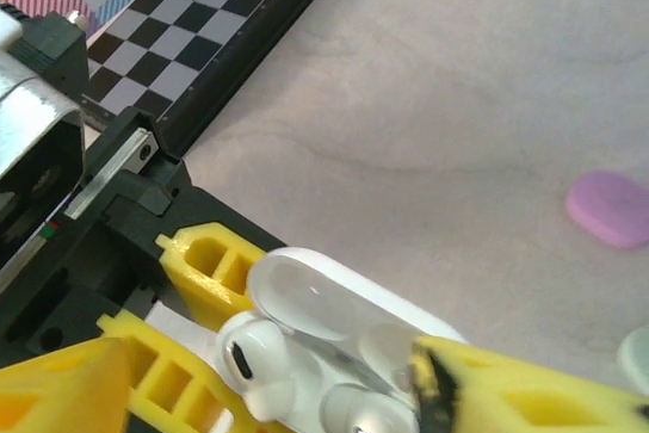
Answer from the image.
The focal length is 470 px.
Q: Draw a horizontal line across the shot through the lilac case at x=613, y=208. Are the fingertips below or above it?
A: below
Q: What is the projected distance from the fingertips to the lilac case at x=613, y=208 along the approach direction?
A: 209 mm
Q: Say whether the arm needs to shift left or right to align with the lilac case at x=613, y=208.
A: right
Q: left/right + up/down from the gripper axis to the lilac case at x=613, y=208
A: right: 236 mm and down: 80 mm
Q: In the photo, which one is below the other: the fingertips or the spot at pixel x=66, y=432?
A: the spot at pixel x=66, y=432
